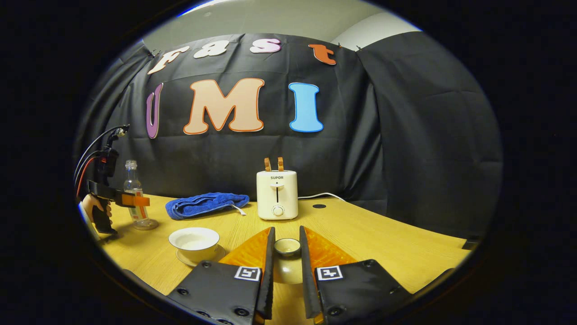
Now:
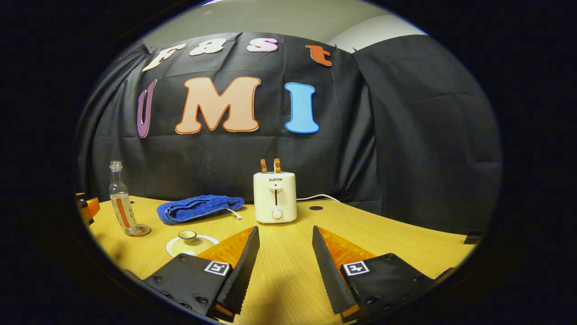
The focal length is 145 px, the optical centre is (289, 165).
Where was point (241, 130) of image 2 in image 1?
[246, 130]
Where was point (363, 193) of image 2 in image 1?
[368, 192]
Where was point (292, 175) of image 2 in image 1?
[293, 173]
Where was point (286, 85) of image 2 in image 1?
[290, 85]
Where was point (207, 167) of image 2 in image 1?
[214, 165]
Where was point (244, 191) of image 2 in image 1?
[249, 189]
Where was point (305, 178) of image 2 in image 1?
[310, 177]
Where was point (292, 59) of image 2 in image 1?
[295, 59]
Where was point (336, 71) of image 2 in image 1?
[340, 70]
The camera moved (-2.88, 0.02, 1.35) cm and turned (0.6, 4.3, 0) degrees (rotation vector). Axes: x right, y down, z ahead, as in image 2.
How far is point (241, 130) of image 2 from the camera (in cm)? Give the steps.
Match in image 1: (246, 130)
Lens distortion: too large to triangulate
Depth by eye ≈ 59.1 cm
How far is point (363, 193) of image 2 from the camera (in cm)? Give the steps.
Match in image 1: (368, 192)
Lens distortion: too large to triangulate
Depth by eye ≈ 68.7 cm
